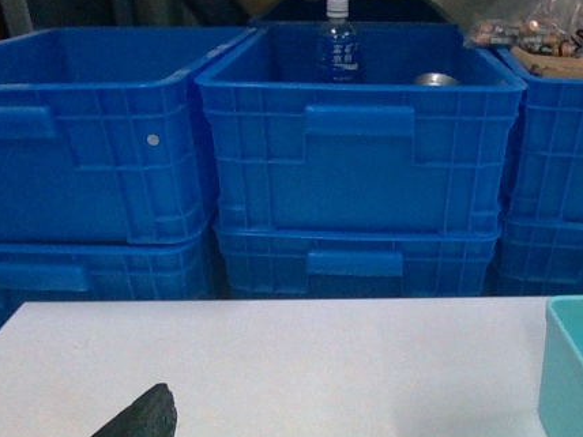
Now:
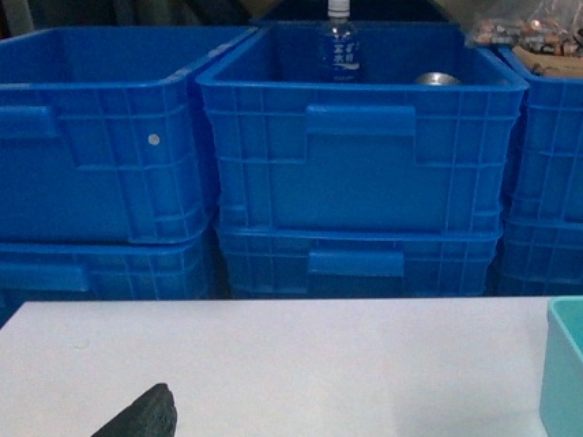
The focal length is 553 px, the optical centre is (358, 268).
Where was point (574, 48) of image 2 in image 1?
[572, 48]
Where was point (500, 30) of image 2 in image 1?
[498, 31]
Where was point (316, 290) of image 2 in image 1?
[315, 290]
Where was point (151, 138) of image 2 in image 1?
[151, 138]
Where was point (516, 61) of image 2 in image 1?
[515, 62]
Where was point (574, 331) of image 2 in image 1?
[572, 331]
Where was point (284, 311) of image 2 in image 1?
[283, 311]
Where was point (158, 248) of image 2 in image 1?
[157, 248]
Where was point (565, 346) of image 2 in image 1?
[564, 345]
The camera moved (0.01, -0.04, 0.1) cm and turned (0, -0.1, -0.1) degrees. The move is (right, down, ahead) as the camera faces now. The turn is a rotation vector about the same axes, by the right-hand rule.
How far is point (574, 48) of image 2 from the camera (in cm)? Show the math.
Same point in image 1: (572, 48)
Lens distortion: small
Corrected for the turn = (572, 48) rotated by (0, 0.1, 0.1) degrees = (573, 48)
Shift in x = 573 - 574 = -1 px, too small to triangulate
Depth ≈ 72.0 cm
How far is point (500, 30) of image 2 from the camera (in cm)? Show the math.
Same point in image 1: (498, 31)
Lens distortion: small
Corrected for the turn = (498, 31) rotated by (0, 0.1, 0.1) degrees = (499, 31)
Shift in x = 499 - 500 = -1 px, too small to triangulate
Depth ≈ 72.4 cm
